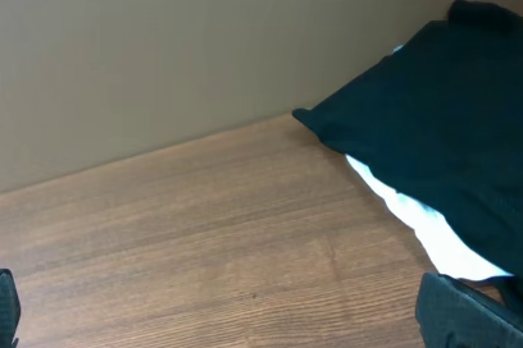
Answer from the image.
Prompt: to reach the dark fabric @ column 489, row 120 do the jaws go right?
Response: yes

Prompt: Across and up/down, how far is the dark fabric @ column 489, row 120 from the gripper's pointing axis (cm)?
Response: right 24.2 cm, then down 7.3 cm

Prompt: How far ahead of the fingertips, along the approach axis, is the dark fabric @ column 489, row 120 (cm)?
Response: roughly 28.6 cm

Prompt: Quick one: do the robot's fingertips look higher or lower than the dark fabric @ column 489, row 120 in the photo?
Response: lower

